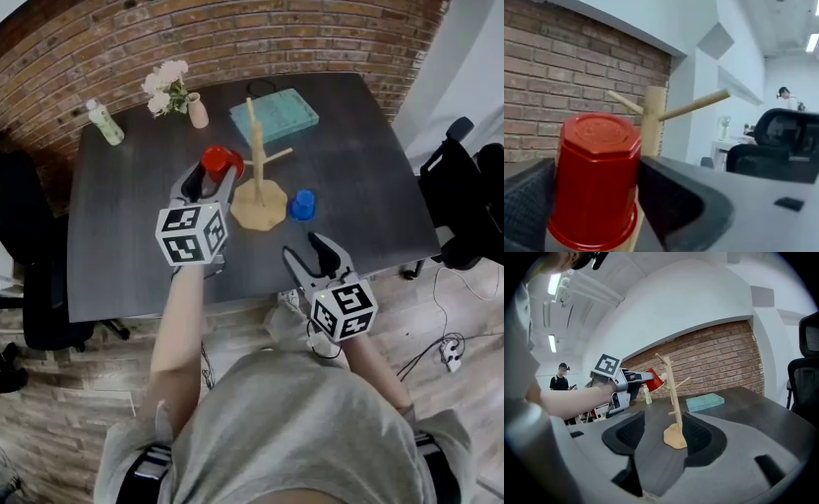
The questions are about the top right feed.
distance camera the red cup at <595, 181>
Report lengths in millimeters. 98 millimeters from the camera.
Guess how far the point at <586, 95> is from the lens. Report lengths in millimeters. It's about 683 millimeters away.
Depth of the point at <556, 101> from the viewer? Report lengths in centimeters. It's roughly 57.6 centimeters from the lens.
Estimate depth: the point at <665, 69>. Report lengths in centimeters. 113.0 centimeters.
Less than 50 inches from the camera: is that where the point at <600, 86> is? yep
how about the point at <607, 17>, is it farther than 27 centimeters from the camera yep
